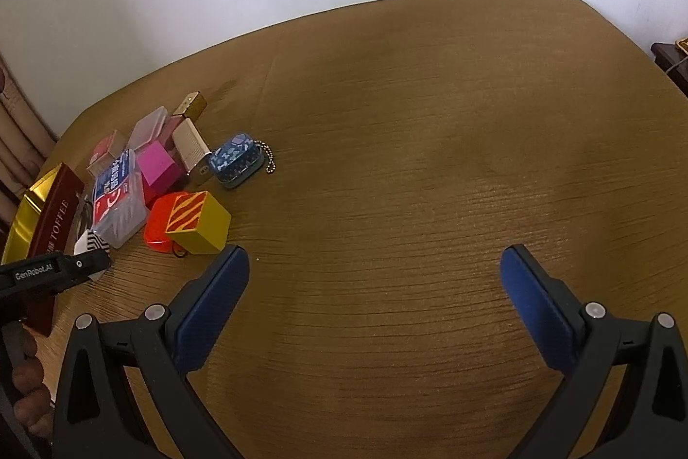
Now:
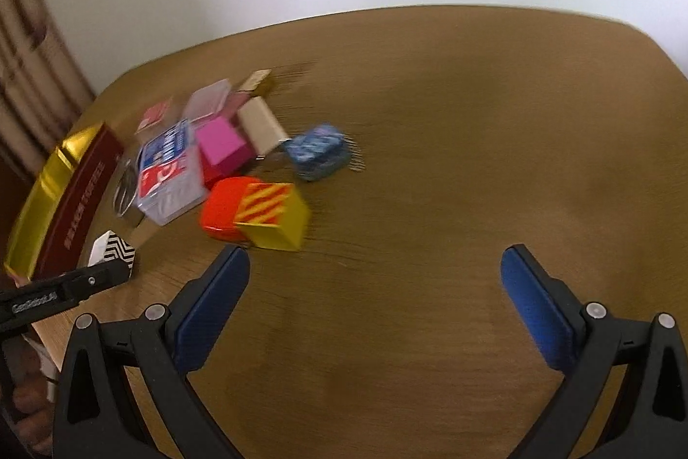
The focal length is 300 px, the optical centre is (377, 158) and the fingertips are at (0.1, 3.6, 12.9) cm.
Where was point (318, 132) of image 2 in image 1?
[234, 141]
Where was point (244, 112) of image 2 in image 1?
[176, 134]
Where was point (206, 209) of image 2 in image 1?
[147, 227]
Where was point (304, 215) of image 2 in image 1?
[226, 220]
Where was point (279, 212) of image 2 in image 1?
[197, 217]
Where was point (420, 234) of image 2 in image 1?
[331, 225]
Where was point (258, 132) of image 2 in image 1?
[187, 150]
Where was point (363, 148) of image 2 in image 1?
[277, 151]
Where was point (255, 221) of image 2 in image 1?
[179, 228]
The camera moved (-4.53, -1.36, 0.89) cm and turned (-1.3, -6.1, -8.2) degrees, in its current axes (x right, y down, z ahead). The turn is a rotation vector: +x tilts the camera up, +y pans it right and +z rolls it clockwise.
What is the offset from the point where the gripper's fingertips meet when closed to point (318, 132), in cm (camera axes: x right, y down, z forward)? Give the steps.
In image 1: (234, 141)
Lens distortion: too large to triangulate
Depth by eye ~ 23.0 cm
Right of the camera = (x - centre x) * depth / focal length = (318 - 377) * 23.0 / 300 = -4.5 cm
Down from the camera = (y - centre y) * depth / focal length = (132 - 158) * 23.0 / 300 = -2.0 cm
Offset = (right, down, depth) - fingertips = (-4.5, -2.0, 23.0) - (0.1, 3.6, 12.9) = (-4.6, -5.6, 10.1) cm
If I closed now, would that point be between the fingertips? no
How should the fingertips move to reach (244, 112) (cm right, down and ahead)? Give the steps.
In image 1: (176, 134)
Lens distortion: too large to triangulate
Depth by eye ~ 28.0 cm
Right of the camera ~ -13.4 cm
Down from the camera ~ -4.7 cm
Offset = (right, down, depth) - fingertips = (-13.4, -4.7, 28.0) - (0.1, 3.6, 12.9) = (-13.5, -8.3, 15.1) cm
If I closed now, would that point be between the fingertips? no
